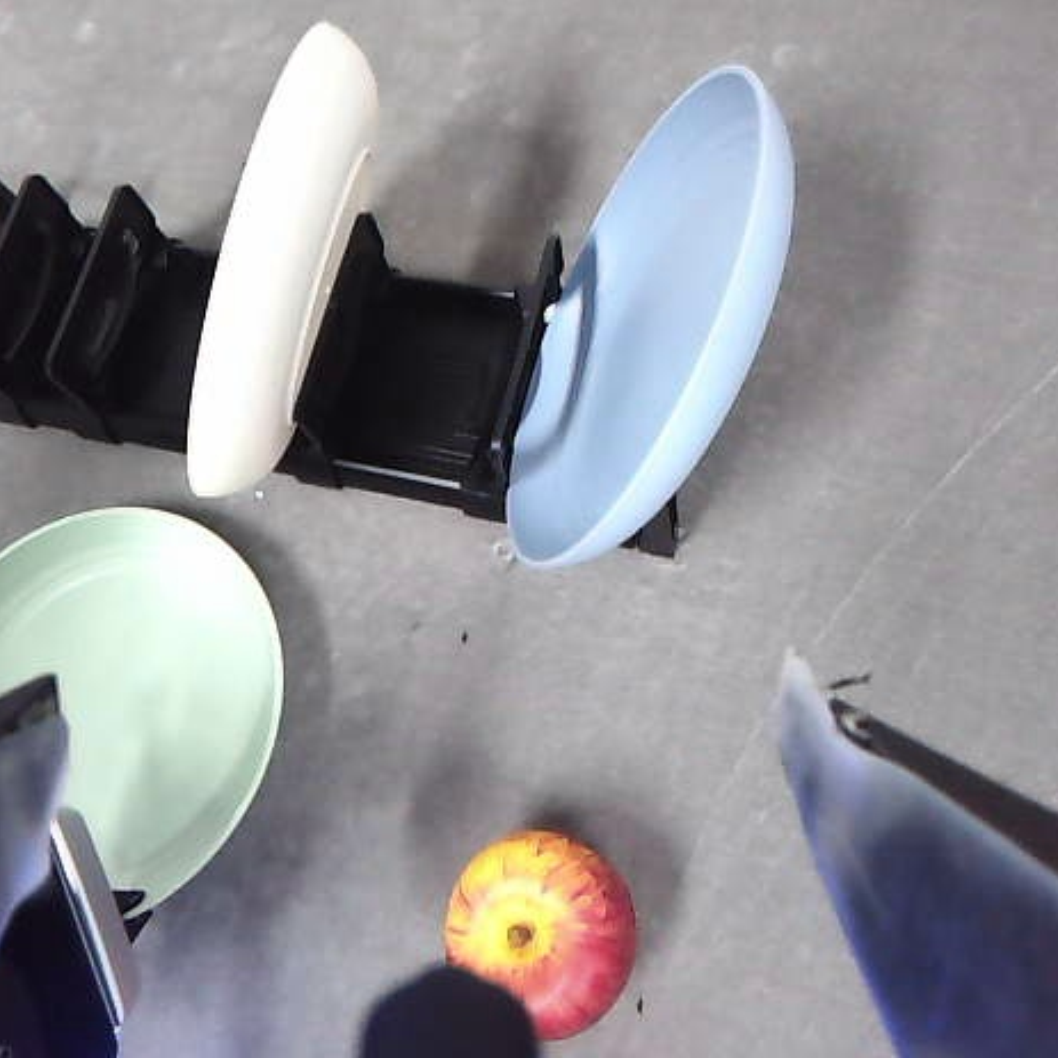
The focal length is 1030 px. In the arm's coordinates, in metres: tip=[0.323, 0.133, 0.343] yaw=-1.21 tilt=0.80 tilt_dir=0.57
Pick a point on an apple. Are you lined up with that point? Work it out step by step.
Apple: pixel (542, 928)
Spot straight below the gripper: (584, 864)
Error right in the picture ≈ -0.016 m
Error up in the picture ≈ -0.022 m
Picture right, in the arm's axes = (cos(yaw), sin(yaw)) = (cos(-1.21), sin(-1.21)) = (0.353, -0.936)
Picture up, in the arm's axes = (-sin(yaw), cos(yaw)) = (0.936, 0.353)
Move = error right * picture right + error up * picture up = -0.016 * (0.353, -0.936) + (-0.022) * (0.936, 0.353) = (-0.026, 0.007) m
Target = tip + move = (0.323, 0.133) + (-0.026, 0.007) = (0.297, 0.140) m
Distance to move = sqrt((-0.026)^2 + 0.007^2) = 0.027 m
Lined up (within 0.02 m)? 0.027 >= 0.02, so no
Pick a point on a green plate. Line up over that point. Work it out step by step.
Green plate: pixel (99, 672)
Spot straight below the gripper: (584, 864)
Error right in the picture ≈ -0.236 m
Error up in the picture ≈ 0.096 m
Picture right, in the arm's axes = (cos(yaw), sin(yaw)) = (cos(-1.21), sin(-1.21)) = (0.353, -0.936)
Picture up, in the arm's axes = (-sin(yaw), cos(yaw)) = (0.936, 0.353)
Move = error right * picture right + error up * picture up = -0.236 * (0.353, -0.936) + 0.096 * (0.936, 0.353) = (0.007, 0.255) m
Target = tip + move = (0.323, 0.133) + (0.007, 0.255) = (0.330, 0.388) m
Distance to move = sqrt(0.007^2 + 0.255^2) = 0.255 m
Lined up before moving (within 0.02 m)? 0.255 >= 0.02, so no
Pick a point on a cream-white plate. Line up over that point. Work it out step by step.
Cream-white plate: pixel (284, 245)
Spot straight below the gripper: (584, 864)
Error right in the picture ≈ -0.079 m
Error up in the picture ≈ 0.185 m
Picture right, in the arm's axes = (cos(yaw), sin(yaw)) = (cos(-1.21), sin(-1.21)) = (0.353, -0.936)
Picture up, in the arm's axes = (-sin(yaw), cos(yaw)) = (0.936, 0.353)
Move = error right * picture right + error up * picture up = -0.079 * (0.353, -0.936) + 0.185 * (0.936, 0.353) = (0.145, 0.139) m
Target = tip + move = (0.323, 0.133) + (0.145, 0.139) = (0.468, 0.272) m
Distance to move = sqrt(0.145^2 + 0.139^2) = 0.201 m
Lined up before moving (within 0.02 m)? 0.201 >= 0.02, so no
